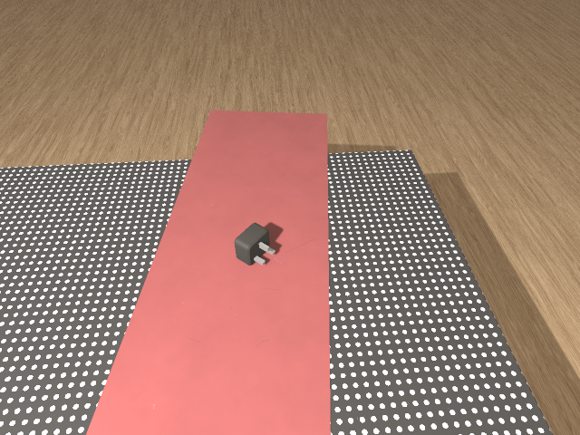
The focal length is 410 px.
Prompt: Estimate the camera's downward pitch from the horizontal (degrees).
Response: 45 deg

